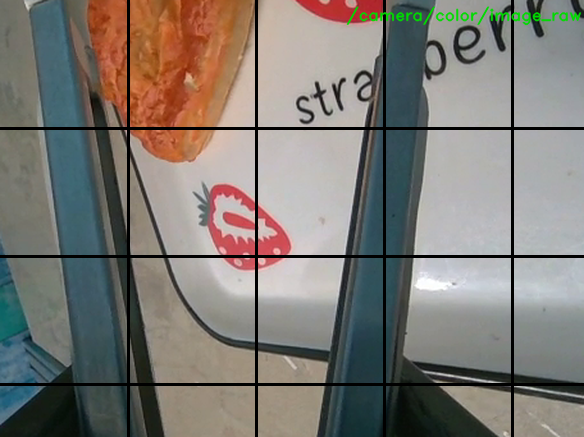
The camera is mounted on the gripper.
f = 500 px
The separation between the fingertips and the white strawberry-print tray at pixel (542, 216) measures 10 cm.
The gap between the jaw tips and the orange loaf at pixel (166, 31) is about 16 cm.
